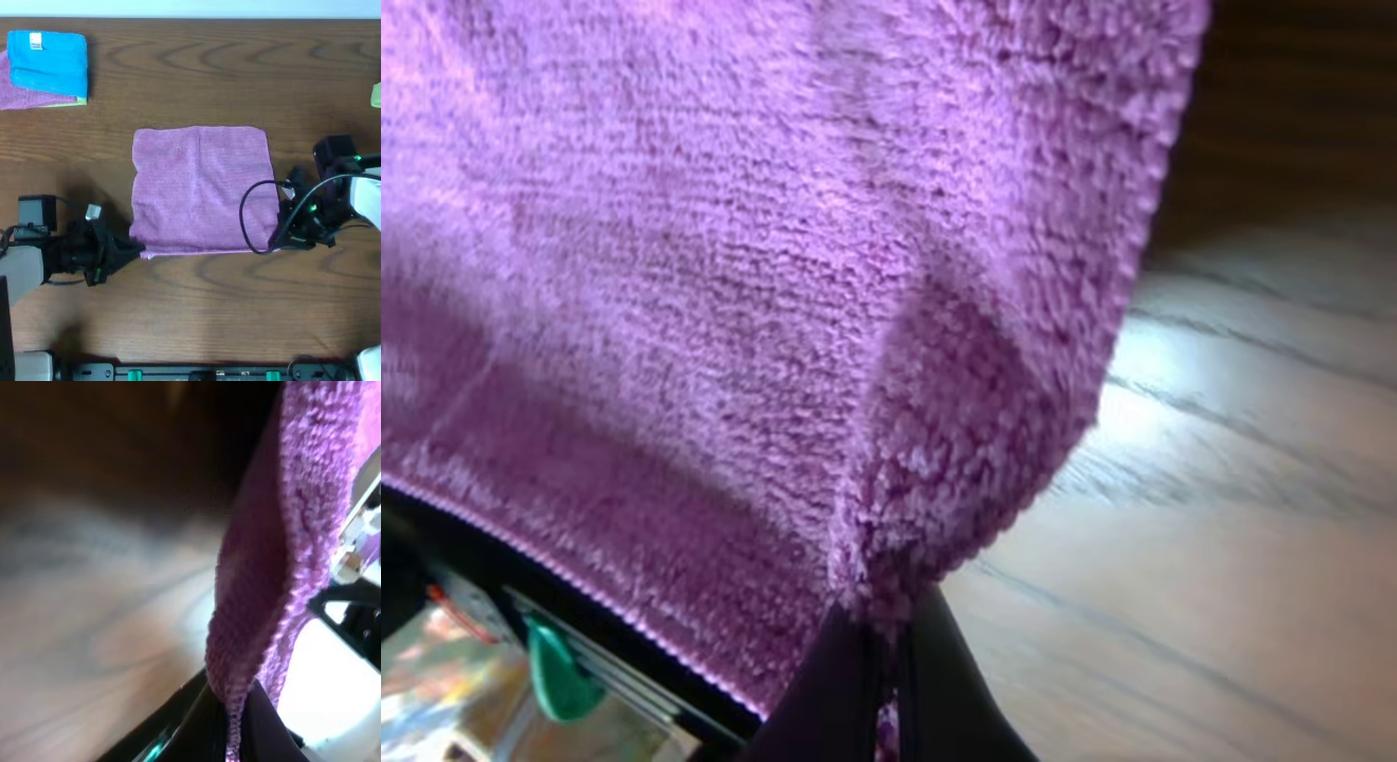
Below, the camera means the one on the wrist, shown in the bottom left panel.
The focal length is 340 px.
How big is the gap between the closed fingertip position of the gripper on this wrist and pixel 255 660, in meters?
0.02

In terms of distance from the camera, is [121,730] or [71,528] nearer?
[71,528]

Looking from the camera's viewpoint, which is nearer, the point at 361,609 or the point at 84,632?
the point at 84,632

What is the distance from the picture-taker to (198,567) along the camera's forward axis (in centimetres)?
17.7

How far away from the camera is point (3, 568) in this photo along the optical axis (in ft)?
0.25

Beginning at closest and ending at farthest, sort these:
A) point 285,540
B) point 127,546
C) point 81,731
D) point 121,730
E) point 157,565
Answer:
point 285,540
point 127,546
point 157,565
point 81,731
point 121,730

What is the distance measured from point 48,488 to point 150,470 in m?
0.03

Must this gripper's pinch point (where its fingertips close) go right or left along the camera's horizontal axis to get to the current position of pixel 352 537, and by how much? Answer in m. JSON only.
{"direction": "right", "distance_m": 0.634}

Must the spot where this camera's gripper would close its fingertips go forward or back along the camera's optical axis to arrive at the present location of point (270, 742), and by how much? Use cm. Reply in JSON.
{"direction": "back", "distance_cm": 3.6}

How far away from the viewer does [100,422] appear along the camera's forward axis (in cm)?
6.7

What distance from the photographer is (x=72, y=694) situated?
0.15 metres

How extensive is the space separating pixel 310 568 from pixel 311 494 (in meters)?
0.02

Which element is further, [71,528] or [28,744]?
[28,744]

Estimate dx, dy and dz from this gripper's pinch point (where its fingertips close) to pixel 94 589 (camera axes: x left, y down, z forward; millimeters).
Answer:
(39, -28, 16)

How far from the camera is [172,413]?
8.1 cm

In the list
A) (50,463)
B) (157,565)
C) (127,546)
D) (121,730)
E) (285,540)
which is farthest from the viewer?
(121,730)

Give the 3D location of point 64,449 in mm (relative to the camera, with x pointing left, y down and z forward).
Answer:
(23, -22, 65)

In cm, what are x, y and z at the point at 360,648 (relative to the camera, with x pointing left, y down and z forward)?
(-15.4, 7.0, 29.7)

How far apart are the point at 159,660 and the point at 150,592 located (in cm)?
10.8

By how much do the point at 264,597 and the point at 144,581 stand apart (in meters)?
0.06

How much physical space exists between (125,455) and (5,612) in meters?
0.05

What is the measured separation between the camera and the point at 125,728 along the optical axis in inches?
12.15

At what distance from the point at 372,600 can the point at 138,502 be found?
272 millimetres

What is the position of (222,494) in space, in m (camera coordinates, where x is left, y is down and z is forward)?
(-0.013, -0.031, 0.138)

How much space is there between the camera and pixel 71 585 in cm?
9.9

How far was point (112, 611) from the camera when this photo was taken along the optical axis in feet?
0.43

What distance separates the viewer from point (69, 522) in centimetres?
8.1
